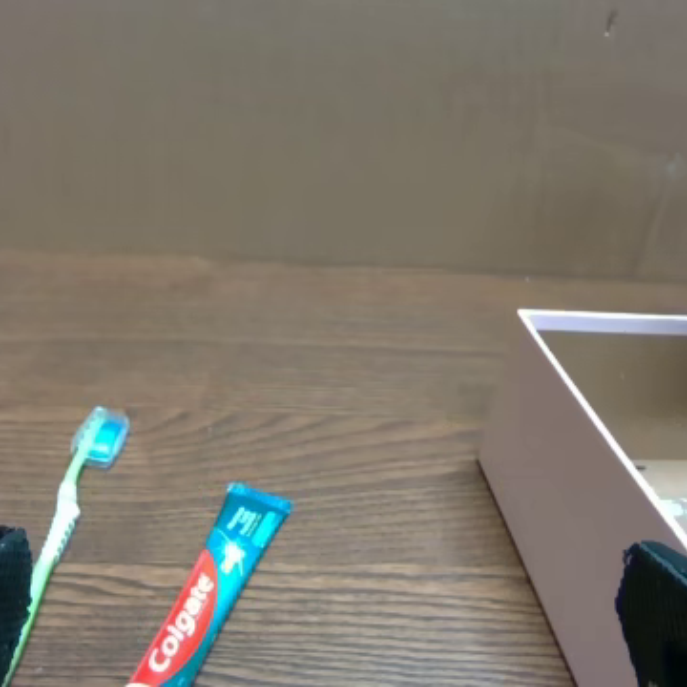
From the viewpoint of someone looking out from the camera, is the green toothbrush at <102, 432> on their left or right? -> Left
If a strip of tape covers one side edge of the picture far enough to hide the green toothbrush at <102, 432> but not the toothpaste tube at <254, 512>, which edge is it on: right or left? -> Left
